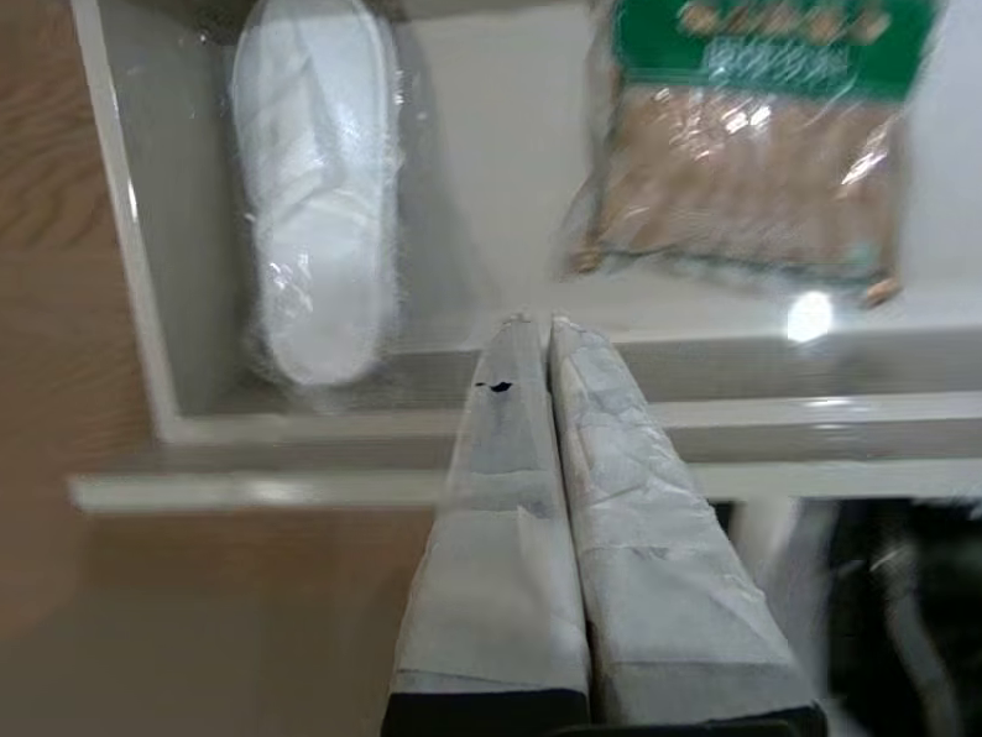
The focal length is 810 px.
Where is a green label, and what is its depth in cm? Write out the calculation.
Location: (743, 55)
Opposite edges: (614, 36), (924, 43)
Size in pixels = sqrt((924 - 614)^2 + (43 - 36)^2) = 310 px
Physical size: about 16.8 cm
Distance from the camera = focal length * physical size / size in pixels = 810 * 16.8 / 310 = 43.9 cm
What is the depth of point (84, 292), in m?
1.071
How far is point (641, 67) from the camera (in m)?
0.476
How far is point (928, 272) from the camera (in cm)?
53.9
